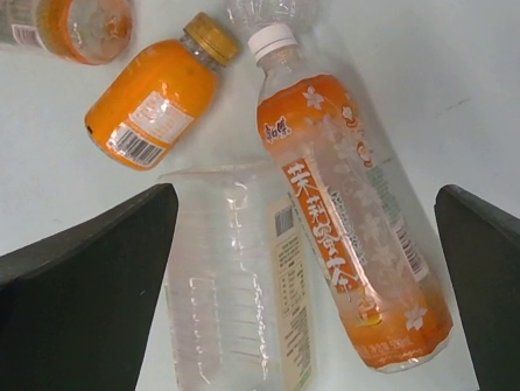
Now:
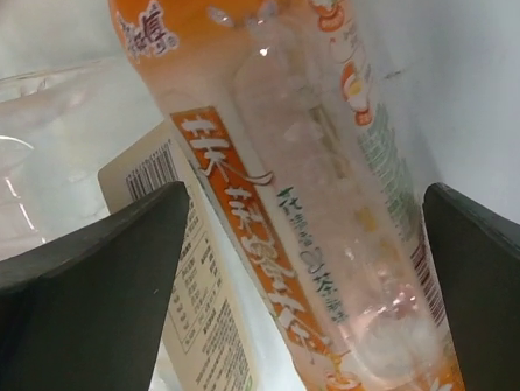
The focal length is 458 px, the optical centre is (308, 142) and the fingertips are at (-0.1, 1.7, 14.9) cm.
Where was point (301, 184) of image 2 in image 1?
[341, 191]
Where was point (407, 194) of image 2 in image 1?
[394, 206]
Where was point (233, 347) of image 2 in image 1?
[305, 337]
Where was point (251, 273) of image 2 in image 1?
[317, 255]
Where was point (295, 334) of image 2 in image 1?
[341, 285]
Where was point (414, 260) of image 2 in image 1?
[398, 235]
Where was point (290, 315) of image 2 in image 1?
[338, 271]
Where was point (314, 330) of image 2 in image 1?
[350, 275]
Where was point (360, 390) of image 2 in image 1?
[376, 308]
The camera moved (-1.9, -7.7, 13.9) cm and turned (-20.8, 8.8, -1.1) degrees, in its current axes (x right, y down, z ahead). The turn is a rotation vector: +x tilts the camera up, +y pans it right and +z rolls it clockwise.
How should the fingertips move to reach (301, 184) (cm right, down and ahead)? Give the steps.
Same point in image 1: (341, 191)
Lens distortion: small
With the camera's turn undone = (341, 191) rotated by (20.8, -8.8, 1.1) degrees = (270, 21)
Parallax in y = 21 − 184 = -163 px
Pixels from centre = 21 − 142 = -121 px
Depth = (focal length × move down − pixels from centre × move ahead) ÷ parallax = (458 × (-7.7) − (-121) × 13.9) ÷ (-163) = (-3526.6 − (-1681.9)) ÷ (-163) = -1844.7 ÷ (-163) = 11.3 cm
Right of the camera = (x − centre x) × depth ÷ focal length = (301 − 308) × 11.3 ÷ 458 = -0.2 cm
Down from the camera = (y − centre y) × depth ÷ focal length = (184 − 142) × 11.3 ÷ 458 = 1.0 cm
Offset = (right, down, depth) − fingertips = (-0.2, 1.0, 11.3) − (-0.1, 1.7, 14.9) = (-0.1, -0.7, -3.6) cm
Between the fingers? no
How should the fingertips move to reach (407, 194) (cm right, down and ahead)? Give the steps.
Same point in image 1: (394, 206)
Lens distortion: small
With the camera's turn undone = (394, 206) rotated by (20.8, -8.8, 1.1) degrees = (323, 39)
Parallax in y = 39 − 194 = -155 px
Pixels from centre = 39 − 142 = -103 px
Depth = (focal length × move down − pixels from centre × move ahead) ÷ parallax = (458 × (-7.7) − (-103) × 13.9) ÷ (-155) = (-3526.6 − (-1431.7)) ÷ (-155) = -2094.9 ÷ (-155) = 13.5 cm
Right of the camera = (x − centre x) × depth ÷ focal length = (407 − 308) × 13.5 ÷ 458 = 2.9 cm
Down from the camera = (y − centre y) × depth ÷ focal length = (194 − 142) × 13.5 ÷ 458 = 1.5 cm
Offset = (right, down, depth) − fingertips = (2.9, 1.5, 13.5) − (-0.1, 1.7, 14.9) = (3.0, -0.2, -1.4) cm
Between the fingers? maybe
